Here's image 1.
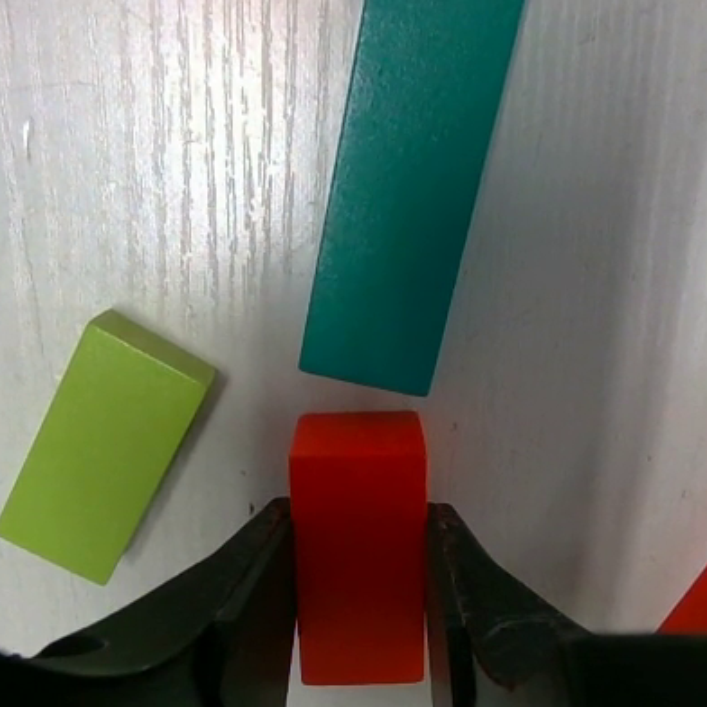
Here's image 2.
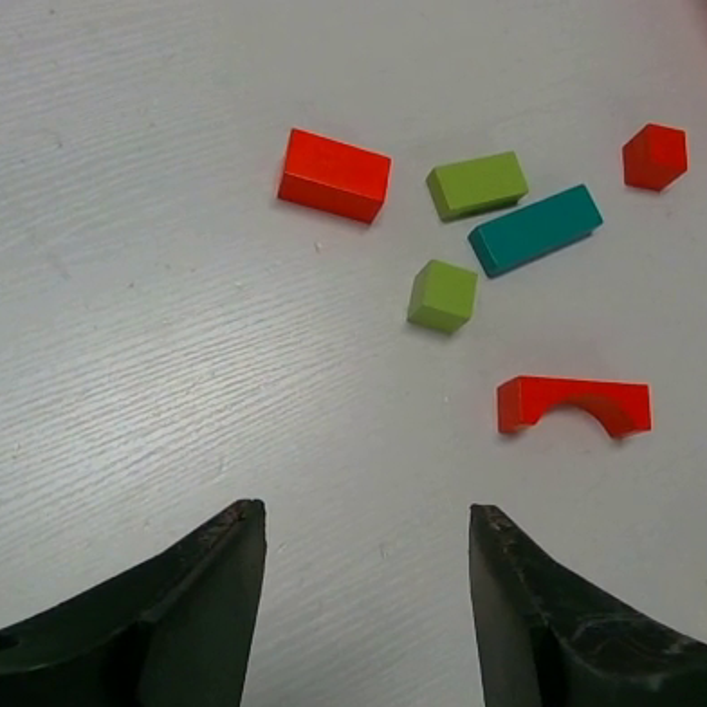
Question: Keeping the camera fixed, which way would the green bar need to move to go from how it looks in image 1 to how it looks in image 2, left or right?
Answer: right

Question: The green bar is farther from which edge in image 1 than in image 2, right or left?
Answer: right

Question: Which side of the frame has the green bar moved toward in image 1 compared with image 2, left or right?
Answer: left

